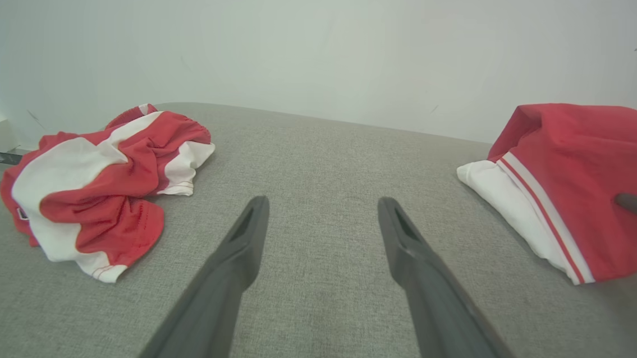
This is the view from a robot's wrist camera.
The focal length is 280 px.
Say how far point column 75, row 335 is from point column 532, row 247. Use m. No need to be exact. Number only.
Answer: 0.36
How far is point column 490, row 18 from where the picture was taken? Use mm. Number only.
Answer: 550
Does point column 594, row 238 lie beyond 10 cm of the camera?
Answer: yes
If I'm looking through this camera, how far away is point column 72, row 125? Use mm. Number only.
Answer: 717
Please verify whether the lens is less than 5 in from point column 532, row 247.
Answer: no
